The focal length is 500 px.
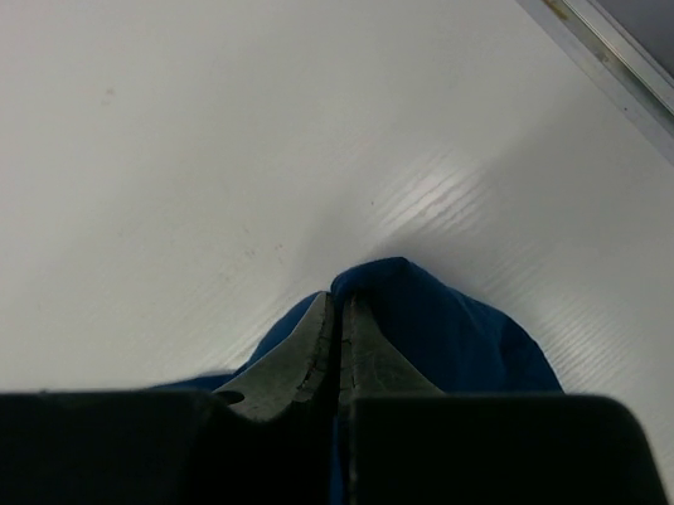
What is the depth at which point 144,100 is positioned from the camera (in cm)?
31.2

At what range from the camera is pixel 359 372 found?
0.088 m

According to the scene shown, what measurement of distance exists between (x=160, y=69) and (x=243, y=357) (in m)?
0.184

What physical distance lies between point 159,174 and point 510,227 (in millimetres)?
213

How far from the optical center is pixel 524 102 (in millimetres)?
275

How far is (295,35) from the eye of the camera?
0.296m

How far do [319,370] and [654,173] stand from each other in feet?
0.849

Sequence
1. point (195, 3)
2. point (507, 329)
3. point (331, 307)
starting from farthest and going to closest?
point (195, 3) → point (507, 329) → point (331, 307)

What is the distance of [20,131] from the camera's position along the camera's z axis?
1.069ft

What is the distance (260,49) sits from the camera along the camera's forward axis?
0.983 ft

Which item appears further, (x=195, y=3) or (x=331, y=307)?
(x=195, y=3)

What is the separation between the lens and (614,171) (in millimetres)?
268

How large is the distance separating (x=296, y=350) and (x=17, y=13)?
0.349 m

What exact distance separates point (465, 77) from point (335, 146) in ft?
0.278

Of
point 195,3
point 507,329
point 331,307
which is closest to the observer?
point 331,307

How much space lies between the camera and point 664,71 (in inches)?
10.61

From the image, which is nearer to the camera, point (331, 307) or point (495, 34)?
point (331, 307)

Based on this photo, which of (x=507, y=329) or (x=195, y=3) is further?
(x=195, y=3)

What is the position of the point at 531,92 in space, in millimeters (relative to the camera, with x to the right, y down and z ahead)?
(110, -91, 275)

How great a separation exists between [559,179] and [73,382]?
1.046 ft

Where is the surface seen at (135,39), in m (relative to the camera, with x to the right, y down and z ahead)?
(-0.126, -0.134, 0.313)

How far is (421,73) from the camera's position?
28.4 cm

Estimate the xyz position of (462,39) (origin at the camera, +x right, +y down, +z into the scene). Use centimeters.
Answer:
(7.3, -12.3, 28.0)
